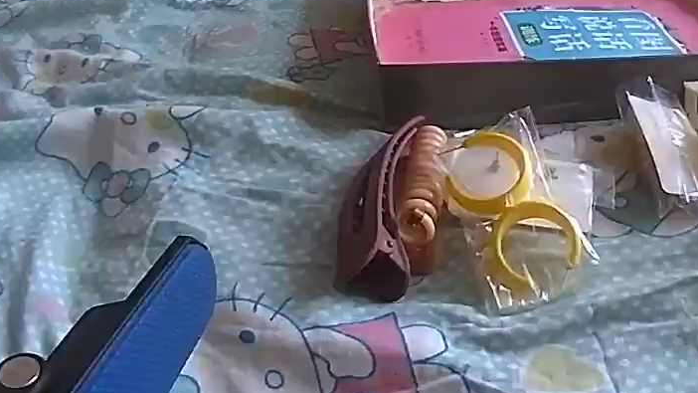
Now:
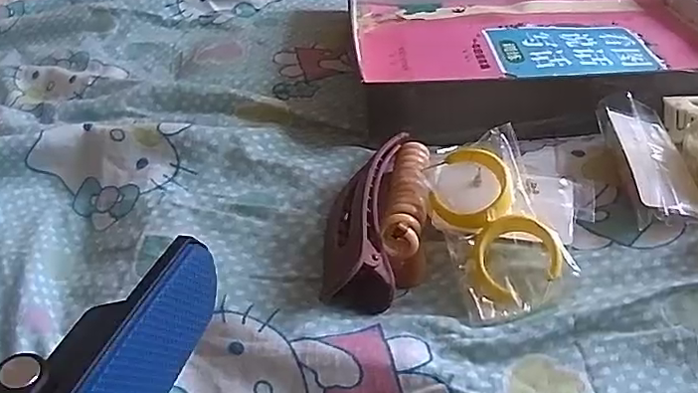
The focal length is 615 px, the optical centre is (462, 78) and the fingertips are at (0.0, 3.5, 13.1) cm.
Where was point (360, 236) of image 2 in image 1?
[375, 222]
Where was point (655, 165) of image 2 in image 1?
[676, 151]
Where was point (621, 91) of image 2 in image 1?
[641, 75]
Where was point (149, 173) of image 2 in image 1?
[161, 157]
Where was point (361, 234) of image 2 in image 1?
[376, 220]
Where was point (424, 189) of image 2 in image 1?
[440, 174]
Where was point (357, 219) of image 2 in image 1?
[372, 204]
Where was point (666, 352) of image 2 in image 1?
[686, 343]
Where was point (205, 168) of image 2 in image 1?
[218, 152]
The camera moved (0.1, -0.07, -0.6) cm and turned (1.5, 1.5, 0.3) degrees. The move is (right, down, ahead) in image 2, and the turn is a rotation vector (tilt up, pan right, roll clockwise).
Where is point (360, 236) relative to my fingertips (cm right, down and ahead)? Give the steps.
Match in image 1: (375, 222)
Lens distortion: small
Without the rotation = (375, 222) rotated by (-1.5, -1.5, -0.3) degrees = (359, 240)
Disparity in y = 240 - 236 = 4 px, too small to triangulate
Depth by eye ≈ 23.4 cm
Right of the camera ≈ -4.0 cm
Down from the camera ≈ 6.3 cm
Offset = (right, down, depth) - fingertips = (-4.0, 6.3, 23.4) - (0.0, 3.5, 13.1) = (-4.0, 2.8, 10.3) cm
Between the fingers? no
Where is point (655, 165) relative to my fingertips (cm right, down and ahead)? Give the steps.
Match in image 1: (676, 151)
Lens distortion: small
Without the rotation = (676, 151) rotated by (-1.5, -1.5, -0.3) degrees = (659, 166)
Disparity in x = 659 - 655 = 4 px, too small to triangulate
Depth by eye ≈ 28.9 cm
Right of the camera ≈ 9.5 cm
Down from the camera ≈ 4.3 cm
Offset = (right, down, depth) - fingertips = (9.5, 4.3, 28.9) - (0.0, 3.5, 13.1) = (9.5, 0.8, 15.8) cm
Between the fingers? no
